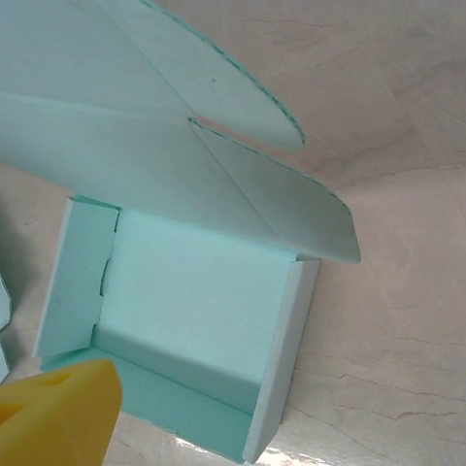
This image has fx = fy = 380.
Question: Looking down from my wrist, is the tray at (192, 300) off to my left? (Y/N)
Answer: Y

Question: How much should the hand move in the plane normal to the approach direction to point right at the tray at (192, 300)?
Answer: 6.4 cm to the left, 7.2 cm down

